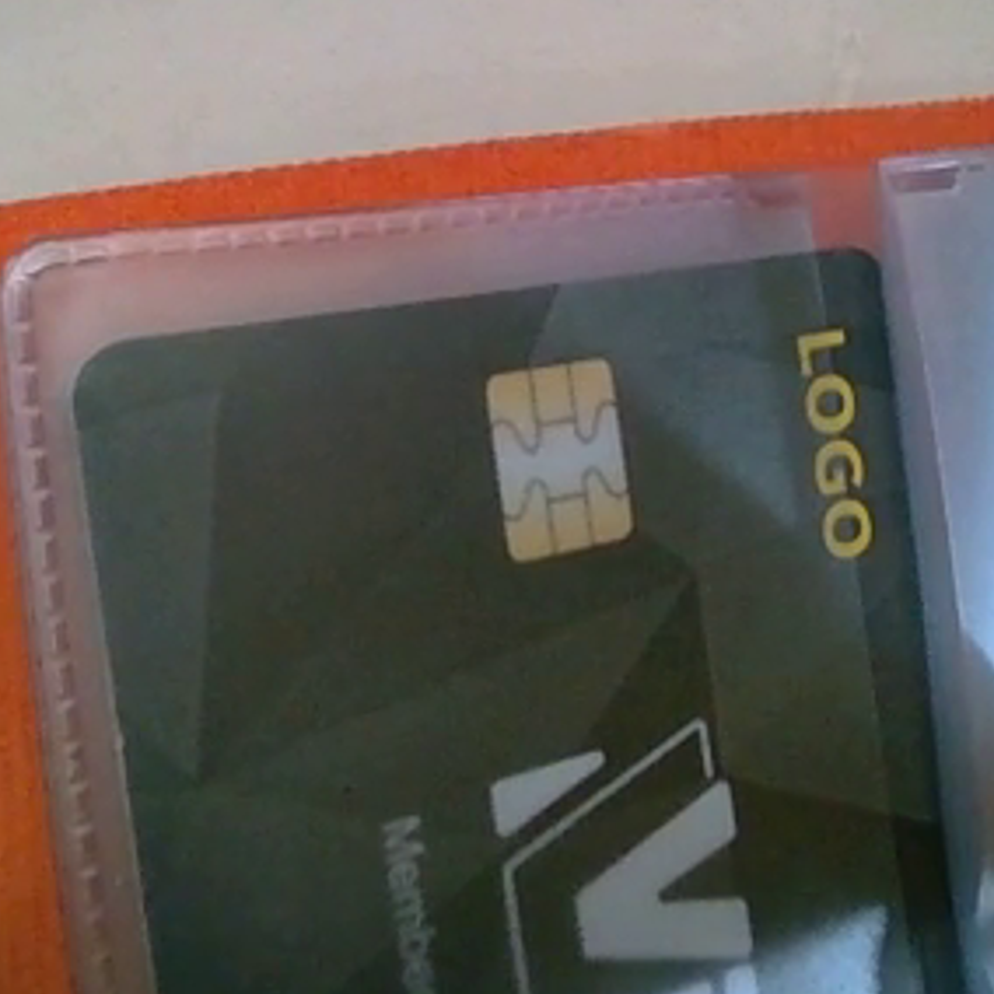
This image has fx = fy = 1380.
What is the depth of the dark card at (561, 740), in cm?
8.5
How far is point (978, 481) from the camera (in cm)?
9.1
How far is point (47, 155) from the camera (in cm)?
9.6
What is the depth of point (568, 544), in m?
0.083
